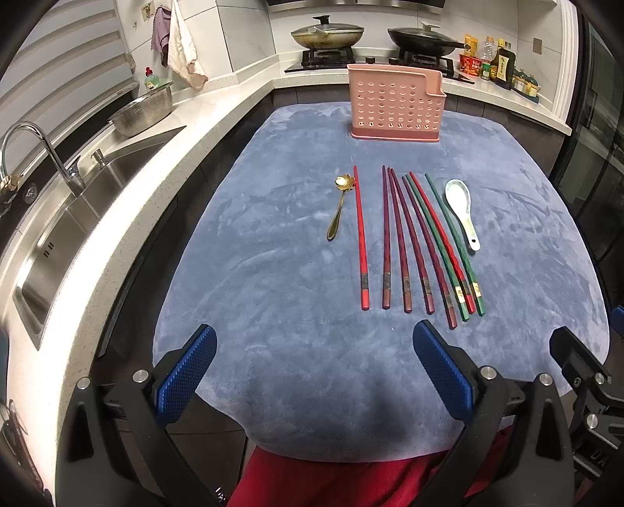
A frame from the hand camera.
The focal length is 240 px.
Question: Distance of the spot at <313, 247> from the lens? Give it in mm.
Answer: 288 millimeters.

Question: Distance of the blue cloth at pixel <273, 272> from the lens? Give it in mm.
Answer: 274 millimeters.

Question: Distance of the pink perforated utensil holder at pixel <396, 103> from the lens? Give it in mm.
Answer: 355 millimeters.

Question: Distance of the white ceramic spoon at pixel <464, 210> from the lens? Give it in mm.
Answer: 285 millimeters.

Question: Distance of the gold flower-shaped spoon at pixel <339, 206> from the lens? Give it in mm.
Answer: 324 millimeters.

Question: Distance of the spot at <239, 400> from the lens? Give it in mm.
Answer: 197 millimeters.

